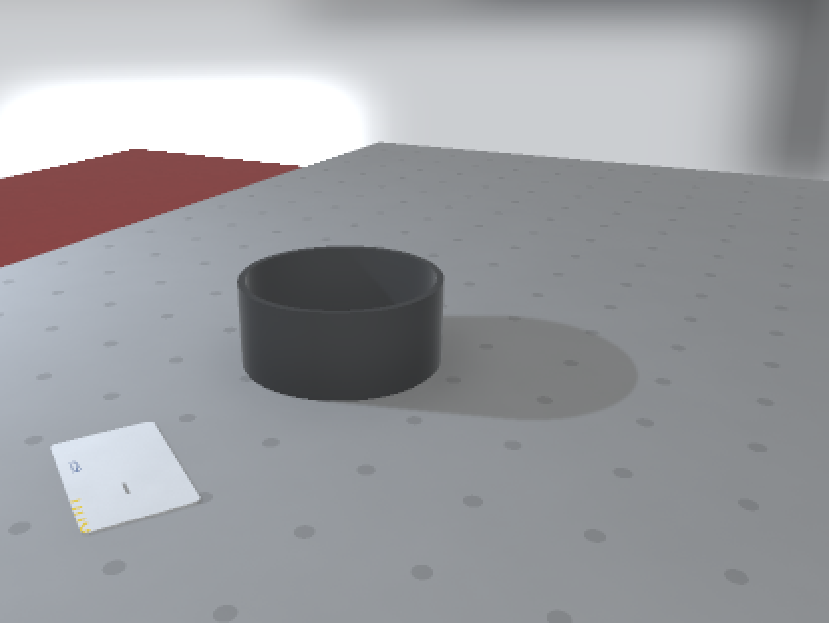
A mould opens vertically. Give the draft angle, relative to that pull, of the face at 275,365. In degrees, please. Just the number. 1
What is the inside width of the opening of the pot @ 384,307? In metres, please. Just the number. 0.12
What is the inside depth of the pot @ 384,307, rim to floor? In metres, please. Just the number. 0.05
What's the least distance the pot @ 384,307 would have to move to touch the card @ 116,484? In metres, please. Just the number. 0.07
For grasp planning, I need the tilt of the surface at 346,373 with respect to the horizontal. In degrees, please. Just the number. 89
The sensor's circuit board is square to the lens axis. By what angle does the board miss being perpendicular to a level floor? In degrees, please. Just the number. 21
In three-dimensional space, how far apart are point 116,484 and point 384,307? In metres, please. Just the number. 0.17
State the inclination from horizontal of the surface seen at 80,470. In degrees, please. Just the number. 0
